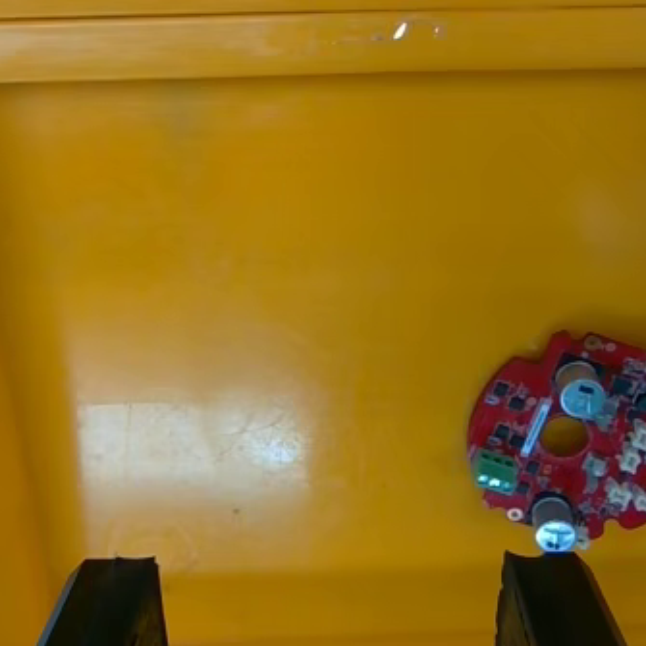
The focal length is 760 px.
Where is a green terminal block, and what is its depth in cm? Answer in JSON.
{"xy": [488, 469], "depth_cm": 30.0}
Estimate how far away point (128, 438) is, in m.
0.306
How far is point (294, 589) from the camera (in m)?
0.337
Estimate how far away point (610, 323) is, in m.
0.290
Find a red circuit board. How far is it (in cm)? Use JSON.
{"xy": [639, 448], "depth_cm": 29.3}
